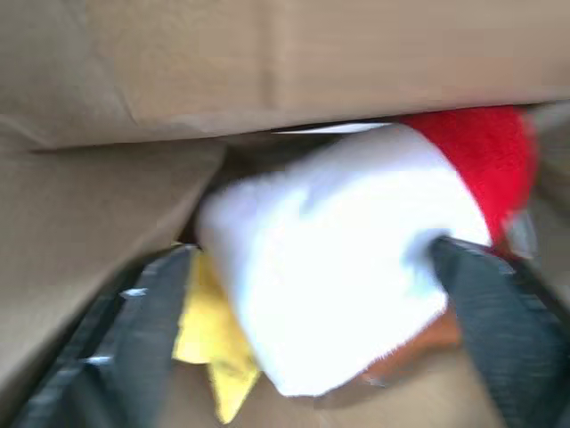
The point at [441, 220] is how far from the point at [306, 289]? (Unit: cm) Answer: 4.5 centimetres.
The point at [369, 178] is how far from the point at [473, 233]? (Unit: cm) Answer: 3.8 centimetres.
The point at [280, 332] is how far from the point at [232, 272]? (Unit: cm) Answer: 2.3 centimetres.
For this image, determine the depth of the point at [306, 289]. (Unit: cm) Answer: 10.3 centimetres.
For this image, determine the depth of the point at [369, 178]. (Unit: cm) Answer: 10.2 centimetres.
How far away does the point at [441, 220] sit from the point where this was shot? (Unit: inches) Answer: 4.1 inches.
